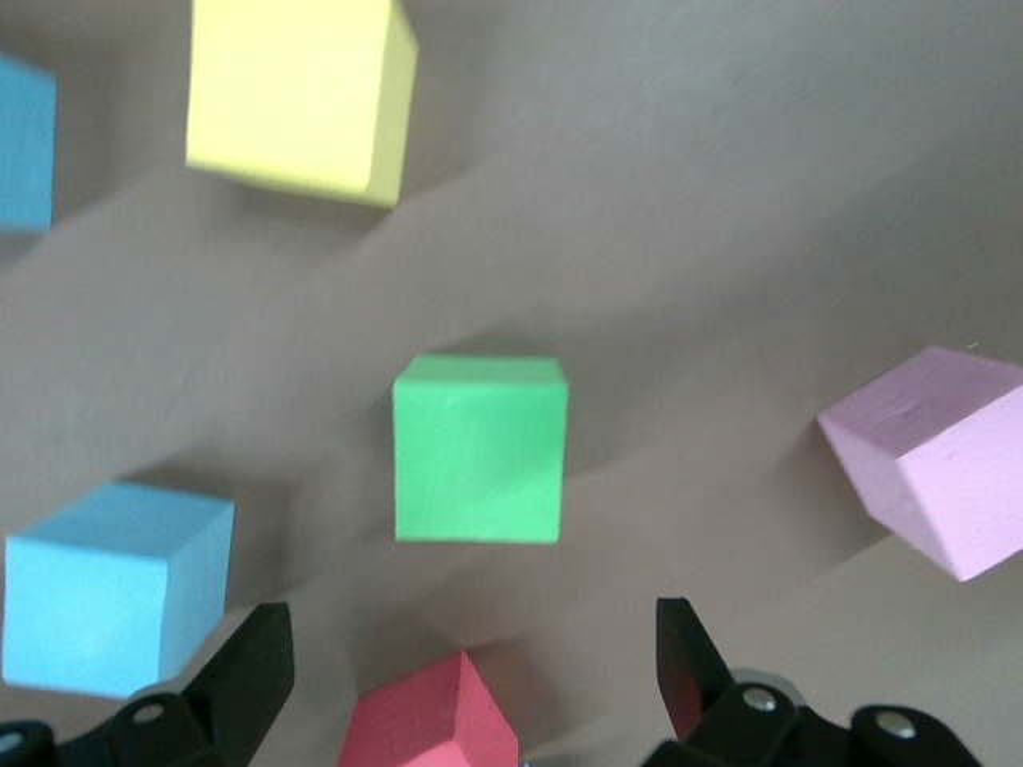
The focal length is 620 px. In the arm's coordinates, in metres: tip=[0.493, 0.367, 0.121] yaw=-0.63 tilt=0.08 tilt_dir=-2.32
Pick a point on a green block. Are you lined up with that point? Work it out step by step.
Green block: pixel (478, 446)
Going straight down, the gripper lands at: (485, 514)
Error right in the picture ≈ -0.002 m
Error up in the picture ≈ 0.026 m
Picture right, in the arm's axes = (cos(yaw), sin(yaw)) = (cos(-0.63), sin(-0.63)) = (0.808, -0.589)
Picture up, in the arm's axes = (-sin(yaw), cos(yaw)) = (0.589, 0.808)
Move = error right · picture right + error up · picture up = -0.002 · (0.808, -0.589) + 0.026 · (0.589, 0.808) = (0.014, 0.022) m
Target = tip + move = (0.493, 0.367) + (0.014, 0.022) = (0.507, 0.389) m
Distance to move = √(0.014² + 0.022²) = 0.026 m
Lined up (within 0.02 m)? 0.026 ≥ 0.02, so no
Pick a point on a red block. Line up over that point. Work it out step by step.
Red block: pixel (432, 713)
Going straight down, the gripper lands at: (485, 514)
Error right in the picture ≈ -0.027 m
Error up in the picture ≈ -0.101 m
Picture right, in the arm's axes = (cos(yaw), sin(yaw)) = (cos(-0.63), sin(-0.63)) = (0.808, -0.589)
Picture up, in the arm's axes = (-sin(yaw), cos(yaw)) = (0.589, 0.808)
Move = error right · picture right + error up · picture up = -0.027 · (0.808, -0.589) + (-0.101) · (0.589, 0.808) = (-0.081, -0.066) m
Target = tip + move = (0.493, 0.367) + (-0.081, -0.066) = (0.412, 0.301) m
Distance to move = √((-0.081)² + (-0.066)²) = 0.104 m
Lined up already (within 0.02 m)? 0.104 ≥ 0.02, so no
